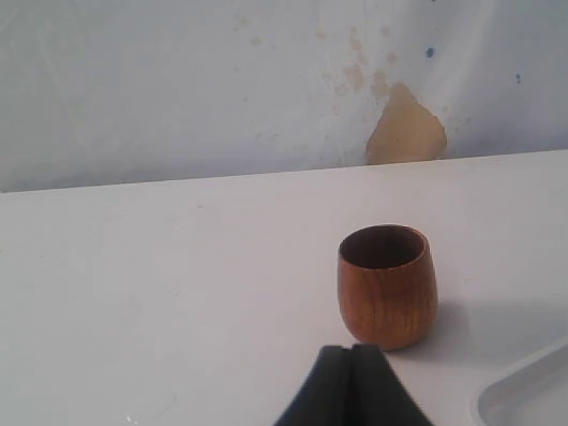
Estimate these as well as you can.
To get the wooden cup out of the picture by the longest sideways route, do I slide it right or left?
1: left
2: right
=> 1
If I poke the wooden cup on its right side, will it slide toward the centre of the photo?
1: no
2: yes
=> 2
